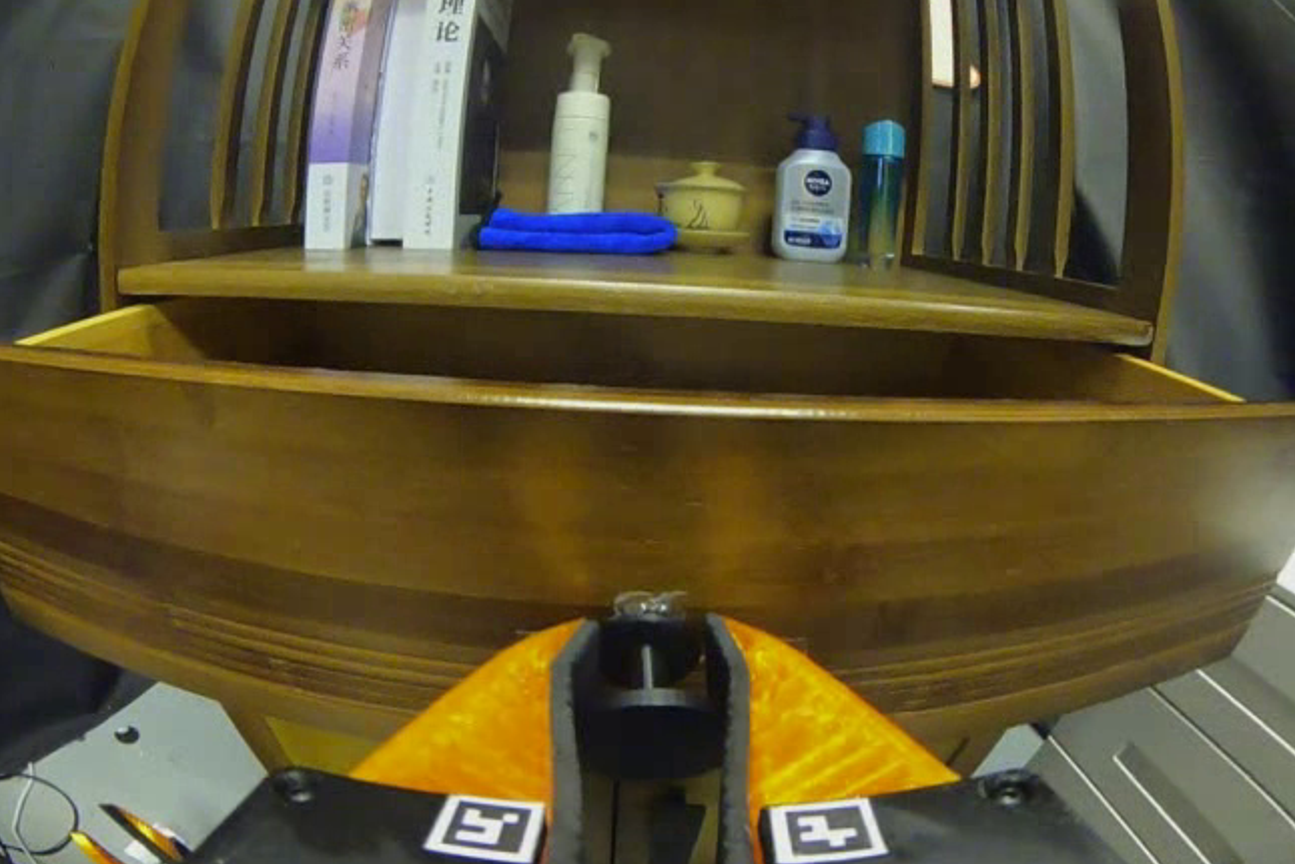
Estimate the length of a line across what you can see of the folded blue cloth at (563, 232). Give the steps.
Real size ~ 13.5 cm
Endpoints: (480, 231), (678, 234)
Size in the image = sqrt((678 - 480)**2 + (234 - 231)**2) = 198 px
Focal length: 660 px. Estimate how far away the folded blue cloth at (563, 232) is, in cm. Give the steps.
Distance = focal length * real size / size in the image = 660 * 13.5 / 198 = 45.0 cm
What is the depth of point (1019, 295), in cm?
36.0
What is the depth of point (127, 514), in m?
0.142
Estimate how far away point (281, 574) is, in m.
0.147
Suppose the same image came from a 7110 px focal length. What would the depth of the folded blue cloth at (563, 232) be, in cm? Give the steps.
Distance = focal length * real size / size in the image = 7110 * 13.5 / 198 = 484.8 cm
